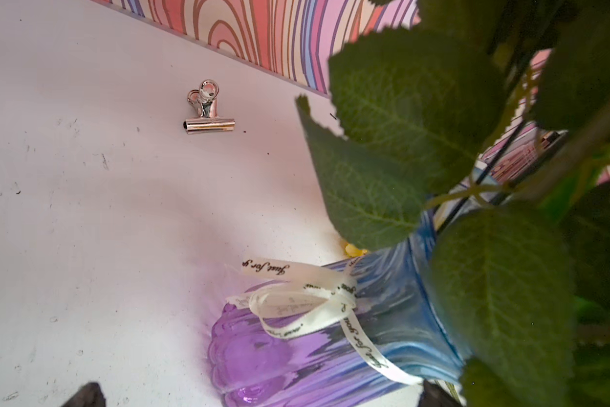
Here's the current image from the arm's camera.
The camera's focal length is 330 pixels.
I'm aiming for the silver binder clip: left or right from here? -> left
how far ahead along the gripper direction is the silver binder clip
Report lengths in millimetres. Digits only. -> 340
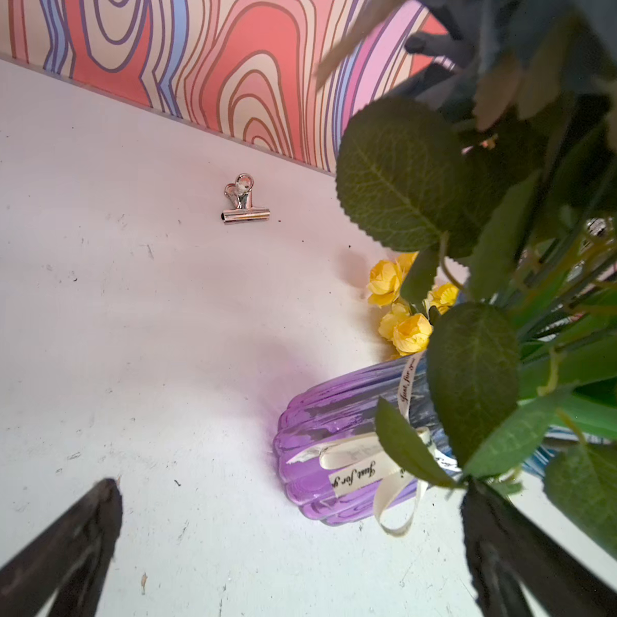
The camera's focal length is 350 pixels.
I'm aiming for the silver binder clip: left or right from here? -> left
how far ahead along the gripper direction is the silver binder clip
Report lengths in millimetres. Digits only. -> 382
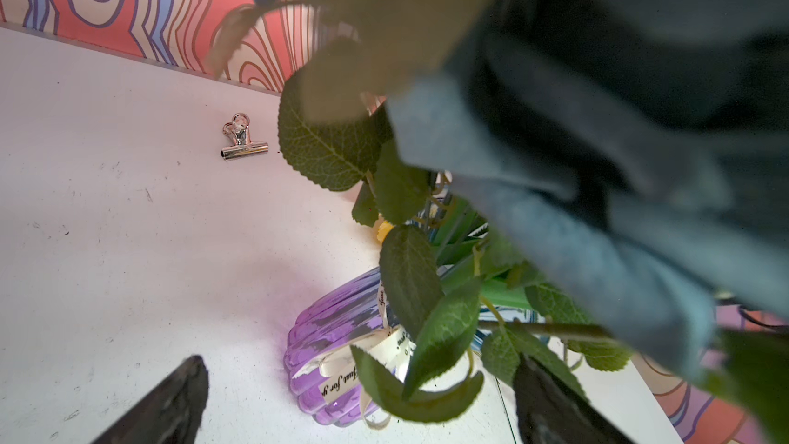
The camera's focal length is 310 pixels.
I'm aiming for the silver binder clip: left or right from here? -> left
how far ahead along the gripper direction is the silver binder clip
Report lengths in millimetres. Digits only. -> 346
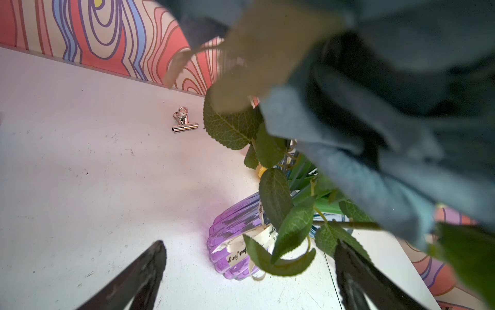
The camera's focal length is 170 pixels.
I'm aiming for the silver binder clip: left or right from here? -> left
how far ahead along the gripper direction is the silver binder clip
Report lengths in millimetres. Digits only. -> 349
